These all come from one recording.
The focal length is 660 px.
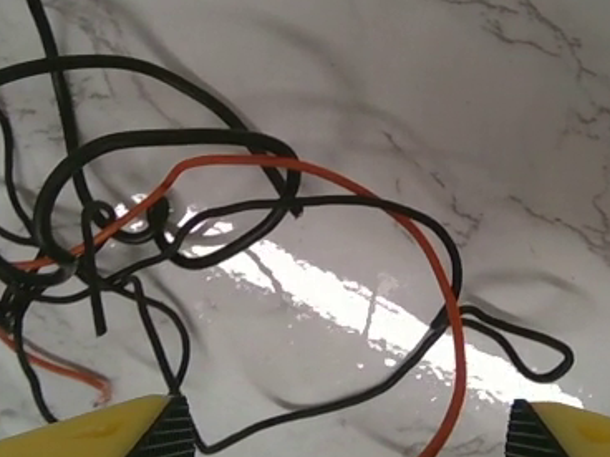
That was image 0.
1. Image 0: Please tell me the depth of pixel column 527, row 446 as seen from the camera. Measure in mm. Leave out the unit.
84
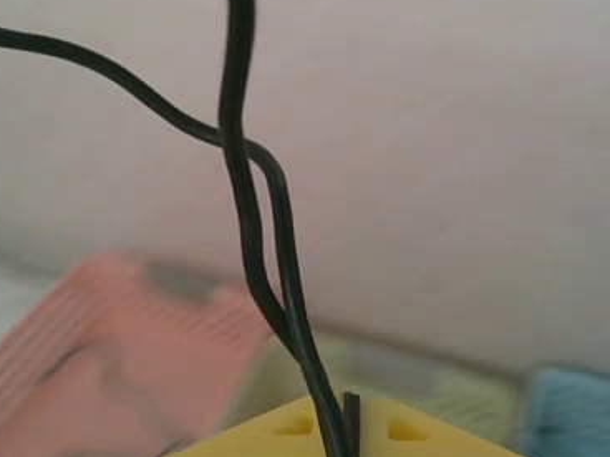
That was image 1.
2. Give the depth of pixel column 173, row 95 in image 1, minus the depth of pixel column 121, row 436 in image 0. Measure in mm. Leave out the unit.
444
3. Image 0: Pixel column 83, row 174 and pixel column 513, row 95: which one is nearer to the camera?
pixel column 513, row 95
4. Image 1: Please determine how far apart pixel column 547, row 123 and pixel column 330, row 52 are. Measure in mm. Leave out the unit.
151
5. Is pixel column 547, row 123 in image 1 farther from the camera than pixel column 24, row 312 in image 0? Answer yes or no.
Yes.
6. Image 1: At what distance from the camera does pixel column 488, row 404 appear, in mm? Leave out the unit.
515
